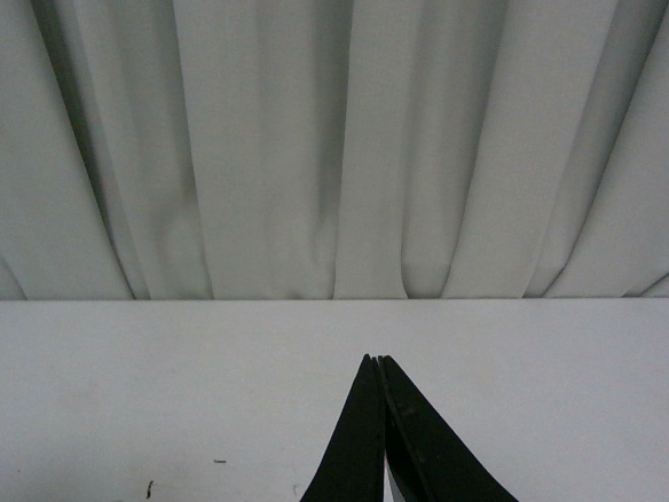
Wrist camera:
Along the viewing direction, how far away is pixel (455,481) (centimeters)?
I'd say 6.3 centimeters.
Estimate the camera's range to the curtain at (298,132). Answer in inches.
Roughly 16.3 inches from the viewpoint.
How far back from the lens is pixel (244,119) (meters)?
Close to 0.396 meters.
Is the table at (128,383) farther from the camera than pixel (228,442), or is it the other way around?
The table at (128,383) is more distant.
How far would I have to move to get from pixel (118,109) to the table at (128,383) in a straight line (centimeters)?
About 25.4 centimeters apart.
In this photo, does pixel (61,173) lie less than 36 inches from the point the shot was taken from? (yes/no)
Yes
